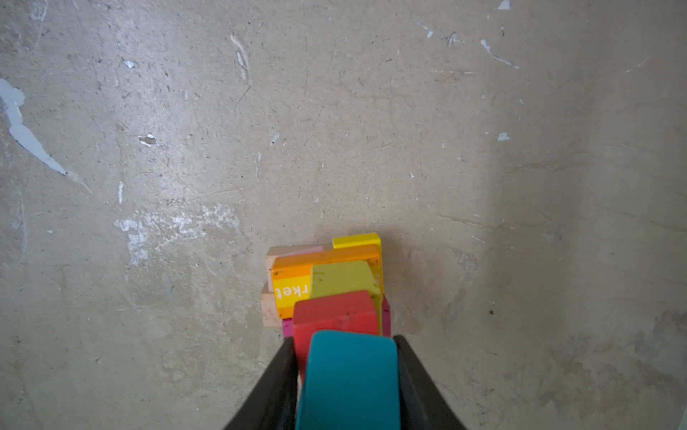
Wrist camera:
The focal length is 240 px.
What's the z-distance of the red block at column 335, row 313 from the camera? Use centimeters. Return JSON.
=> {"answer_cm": 8.4}
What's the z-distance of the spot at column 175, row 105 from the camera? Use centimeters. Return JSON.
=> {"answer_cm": 14.0}
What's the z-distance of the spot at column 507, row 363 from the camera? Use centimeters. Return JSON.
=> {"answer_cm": 21.1}
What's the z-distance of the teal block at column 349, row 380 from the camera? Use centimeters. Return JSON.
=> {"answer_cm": 7.3}
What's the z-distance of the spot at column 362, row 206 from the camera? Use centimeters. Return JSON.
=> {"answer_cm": 16.5}
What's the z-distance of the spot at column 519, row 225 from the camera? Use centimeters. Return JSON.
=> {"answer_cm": 18.0}
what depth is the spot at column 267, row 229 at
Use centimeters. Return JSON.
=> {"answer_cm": 16.2}
